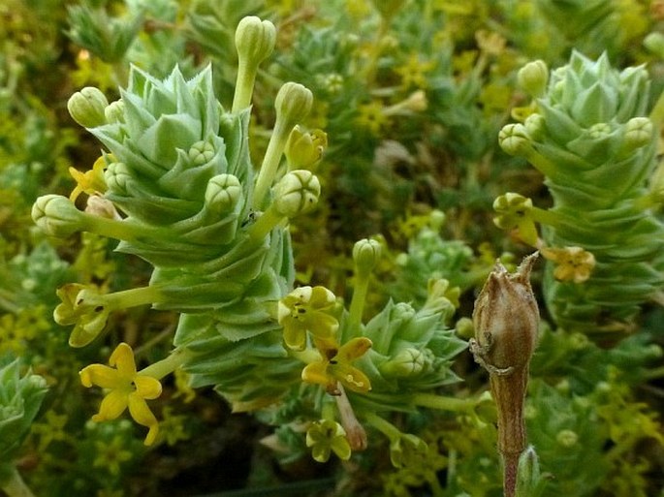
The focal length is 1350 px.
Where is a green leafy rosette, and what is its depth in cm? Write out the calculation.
Position in the image: (595, 186)
Opposite edges: (576, 52), (615, 329)
Size in the image = √((615 − 576)² + (329 − 52)²) = 280 px
True size ≈ 2.5 cm
Depth = focal length × true size / size in the image = 1350 × 2.5 / 280 = 12.1 cm
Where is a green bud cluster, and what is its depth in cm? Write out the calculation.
Position in the image: (196, 218)
Opposite edges: (175, 67), (234, 407)
Size in the image = √((234 − 175)² + (407 − 67)²) = 345 px
True size ≈ 2.7 cm
Depth = focal length × true size / size in the image = 1350 × 2.7 / 345 = 10.6 cm
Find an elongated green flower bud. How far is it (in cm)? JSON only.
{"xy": [251, 55], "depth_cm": 11.2}
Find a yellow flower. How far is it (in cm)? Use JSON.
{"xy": [124, 389], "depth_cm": 10.6}
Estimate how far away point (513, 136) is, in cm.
11.9
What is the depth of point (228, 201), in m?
0.10
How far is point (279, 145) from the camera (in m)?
0.11
